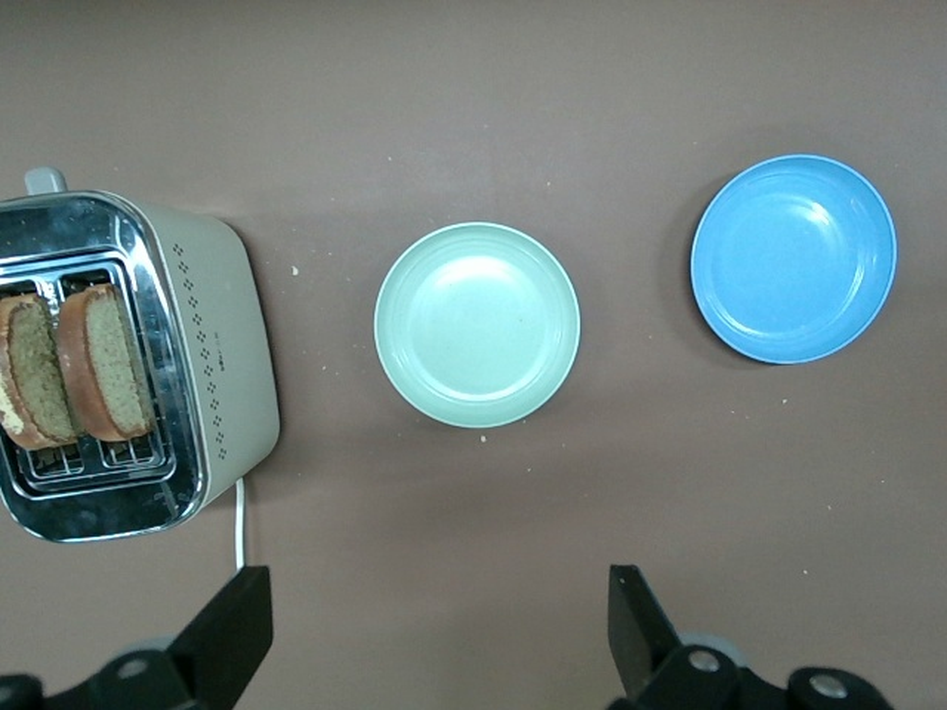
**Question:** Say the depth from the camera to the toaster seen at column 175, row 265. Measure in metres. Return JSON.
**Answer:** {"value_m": 0.413}

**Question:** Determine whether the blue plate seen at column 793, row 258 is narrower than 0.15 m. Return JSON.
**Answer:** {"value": false}

